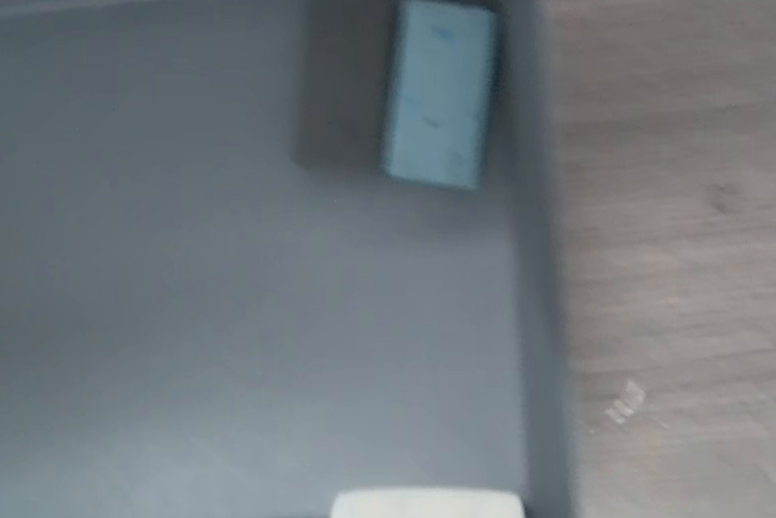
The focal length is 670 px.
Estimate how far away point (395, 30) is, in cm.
18.2
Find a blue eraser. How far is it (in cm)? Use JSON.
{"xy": [441, 93], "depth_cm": 17.9}
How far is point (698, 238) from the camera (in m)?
0.188
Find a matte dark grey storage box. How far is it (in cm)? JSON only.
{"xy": [541, 297], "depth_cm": 18.3}
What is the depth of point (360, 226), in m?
0.192
